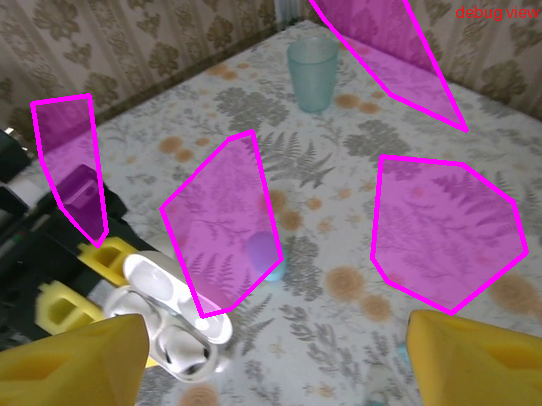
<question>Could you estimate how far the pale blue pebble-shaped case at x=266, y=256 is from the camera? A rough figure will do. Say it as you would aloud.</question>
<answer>Thirty-seven centimetres</answer>
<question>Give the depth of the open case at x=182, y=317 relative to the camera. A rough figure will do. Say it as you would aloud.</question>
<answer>Fifteen centimetres</answer>
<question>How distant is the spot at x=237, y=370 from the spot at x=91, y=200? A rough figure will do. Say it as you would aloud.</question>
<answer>Twenty-three centimetres</answer>
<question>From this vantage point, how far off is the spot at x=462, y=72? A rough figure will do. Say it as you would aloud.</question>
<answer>Fifty-five centimetres</answer>
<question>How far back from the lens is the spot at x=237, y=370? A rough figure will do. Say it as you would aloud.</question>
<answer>Thirty-three centimetres</answer>
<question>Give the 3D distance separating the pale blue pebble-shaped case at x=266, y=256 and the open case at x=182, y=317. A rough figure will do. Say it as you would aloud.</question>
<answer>Twenty-three centimetres</answer>
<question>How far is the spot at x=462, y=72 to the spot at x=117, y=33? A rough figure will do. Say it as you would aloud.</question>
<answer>Sixty-two centimetres</answer>
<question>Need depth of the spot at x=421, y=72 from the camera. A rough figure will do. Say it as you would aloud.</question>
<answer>Fifty-nine centimetres</answer>
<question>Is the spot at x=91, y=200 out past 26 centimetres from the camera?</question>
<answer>No</answer>
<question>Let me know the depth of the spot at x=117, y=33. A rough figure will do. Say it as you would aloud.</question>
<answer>Sixty-one centimetres</answer>
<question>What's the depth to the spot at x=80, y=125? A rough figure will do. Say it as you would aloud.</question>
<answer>Sixty-six centimetres</answer>
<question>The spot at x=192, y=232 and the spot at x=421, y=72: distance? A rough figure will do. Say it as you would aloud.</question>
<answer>Forty-eight centimetres</answer>
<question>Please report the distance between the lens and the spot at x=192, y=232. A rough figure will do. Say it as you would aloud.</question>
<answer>Forty-four centimetres</answer>
